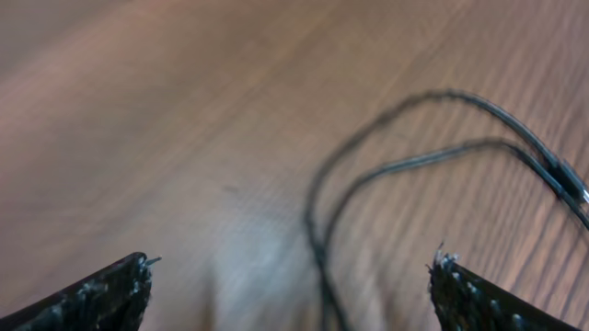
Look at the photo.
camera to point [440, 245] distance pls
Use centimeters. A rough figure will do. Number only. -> 18
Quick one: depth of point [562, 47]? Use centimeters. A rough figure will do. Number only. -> 25
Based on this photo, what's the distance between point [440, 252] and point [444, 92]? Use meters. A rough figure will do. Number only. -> 0.12
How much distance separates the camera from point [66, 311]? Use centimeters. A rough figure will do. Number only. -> 6
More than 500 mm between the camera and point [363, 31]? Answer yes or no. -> no
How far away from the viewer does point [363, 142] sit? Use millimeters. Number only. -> 210
